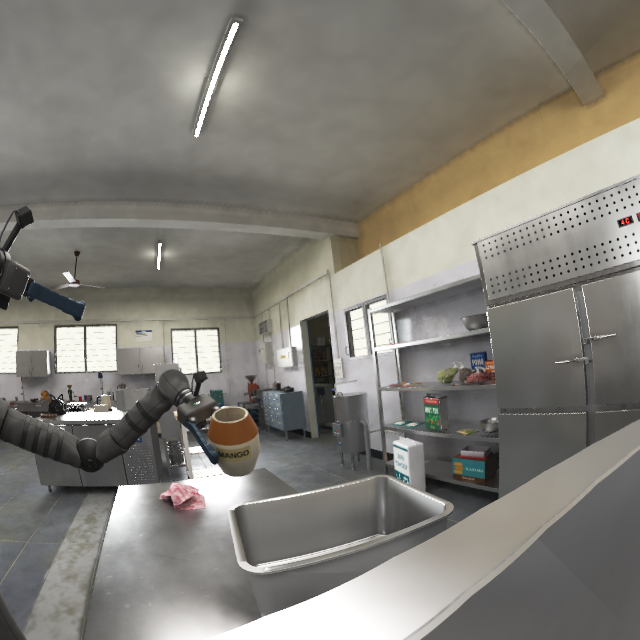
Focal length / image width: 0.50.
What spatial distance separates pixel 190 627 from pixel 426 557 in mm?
546

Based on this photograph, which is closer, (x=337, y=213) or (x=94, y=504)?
(x=94, y=504)

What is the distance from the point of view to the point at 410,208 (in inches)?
152.83

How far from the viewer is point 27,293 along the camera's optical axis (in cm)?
32.9

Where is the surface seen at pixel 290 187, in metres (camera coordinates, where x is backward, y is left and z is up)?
(-3.662, 0.357, 1.603)

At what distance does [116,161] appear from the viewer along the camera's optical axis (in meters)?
2.51

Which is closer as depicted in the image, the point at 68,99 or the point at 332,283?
the point at 68,99

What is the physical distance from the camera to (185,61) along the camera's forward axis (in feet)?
5.32

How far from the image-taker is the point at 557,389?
4.728 ft

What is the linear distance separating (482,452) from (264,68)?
3.38 metres

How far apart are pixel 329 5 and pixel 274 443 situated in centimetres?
567.7

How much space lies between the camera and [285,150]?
292.7 centimetres

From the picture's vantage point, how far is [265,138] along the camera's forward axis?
2696mm

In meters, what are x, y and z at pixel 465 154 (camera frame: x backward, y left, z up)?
(-3.032, -1.634, 1.858)

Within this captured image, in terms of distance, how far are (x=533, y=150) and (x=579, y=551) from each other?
341.9 centimetres

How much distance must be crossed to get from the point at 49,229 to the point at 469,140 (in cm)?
551.7

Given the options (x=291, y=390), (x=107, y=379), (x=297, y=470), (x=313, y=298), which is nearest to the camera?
(x=297, y=470)

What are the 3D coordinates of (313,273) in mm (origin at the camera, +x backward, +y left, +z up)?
(-5176, 105, 753)

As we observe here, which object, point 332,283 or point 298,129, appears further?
point 332,283

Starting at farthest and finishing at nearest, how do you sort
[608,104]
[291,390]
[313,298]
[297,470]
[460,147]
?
[291,390], [313,298], [297,470], [460,147], [608,104]

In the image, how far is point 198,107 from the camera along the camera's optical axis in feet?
6.97

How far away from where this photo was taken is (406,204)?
3.94m

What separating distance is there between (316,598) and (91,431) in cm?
371.0
